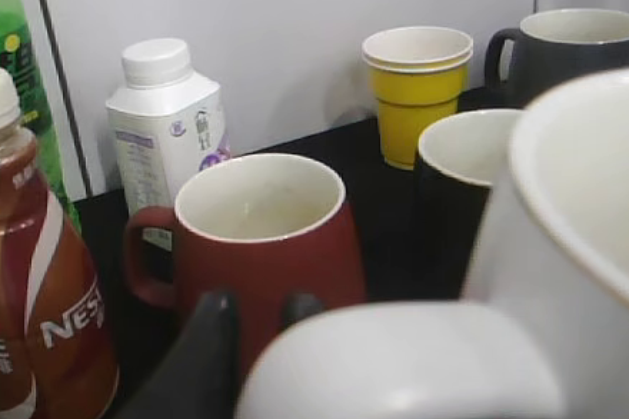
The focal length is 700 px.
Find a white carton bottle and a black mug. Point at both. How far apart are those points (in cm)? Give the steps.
White carton bottle: at (166, 119), depth ≈ 38.4 cm
Black mug: at (563, 45), depth ≈ 44.4 cm
Gap in the image plane ≈ 24.8 cm
Depth gap = 44.4 - 38.4 = 6.0 cm
Total distance = √(gap in the image plane² + depth gap²) = √(24.8² + 6.0²) = 25.5 cm
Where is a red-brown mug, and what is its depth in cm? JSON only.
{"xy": [280, 250], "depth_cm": 28.0}
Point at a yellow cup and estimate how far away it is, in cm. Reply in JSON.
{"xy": [418, 65], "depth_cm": 45.0}
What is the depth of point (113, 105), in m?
0.40
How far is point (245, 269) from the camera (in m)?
0.28
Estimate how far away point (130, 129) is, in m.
0.40
